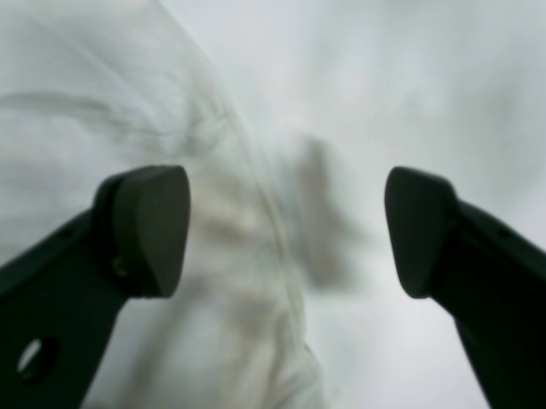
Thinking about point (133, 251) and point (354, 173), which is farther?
point (354, 173)

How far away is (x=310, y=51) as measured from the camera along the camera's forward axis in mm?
157

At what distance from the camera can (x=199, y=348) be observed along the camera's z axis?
162 millimetres

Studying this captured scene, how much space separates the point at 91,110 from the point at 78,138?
0.052ft

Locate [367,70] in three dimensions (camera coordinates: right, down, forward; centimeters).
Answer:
(4.8, -6.8, 15.6)

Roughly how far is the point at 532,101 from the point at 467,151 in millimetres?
42

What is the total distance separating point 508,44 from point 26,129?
24.6 centimetres

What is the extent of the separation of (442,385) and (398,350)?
0.028 metres

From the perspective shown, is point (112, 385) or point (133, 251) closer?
point (133, 251)

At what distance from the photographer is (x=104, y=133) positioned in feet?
0.520

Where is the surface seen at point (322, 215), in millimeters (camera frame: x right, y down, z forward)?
(25, 6, 156)

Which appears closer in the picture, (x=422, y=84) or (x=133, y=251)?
(x=133, y=251)

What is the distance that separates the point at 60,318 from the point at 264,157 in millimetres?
113

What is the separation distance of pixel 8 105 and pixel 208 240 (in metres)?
0.120

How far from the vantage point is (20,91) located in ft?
0.520

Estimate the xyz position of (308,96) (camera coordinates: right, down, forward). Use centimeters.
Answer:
(1.8, -5.5, 15.7)

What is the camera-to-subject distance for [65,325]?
63 millimetres

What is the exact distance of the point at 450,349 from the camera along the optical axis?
151mm

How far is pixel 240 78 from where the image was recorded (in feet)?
0.520

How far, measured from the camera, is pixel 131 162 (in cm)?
15.9

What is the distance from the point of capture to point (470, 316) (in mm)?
66
